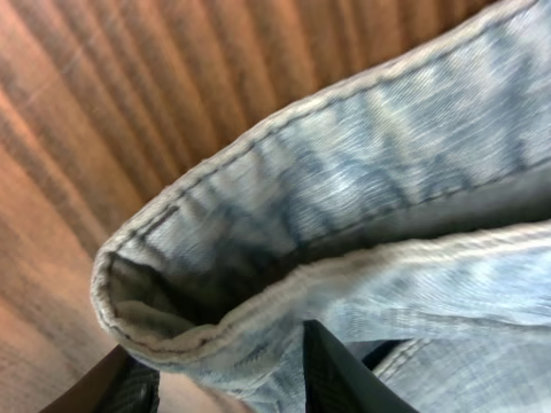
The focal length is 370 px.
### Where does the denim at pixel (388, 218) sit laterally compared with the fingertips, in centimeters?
right by 4.2 centimeters

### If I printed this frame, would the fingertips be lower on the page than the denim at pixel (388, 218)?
yes

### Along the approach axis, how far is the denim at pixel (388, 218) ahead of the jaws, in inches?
0.7 inches

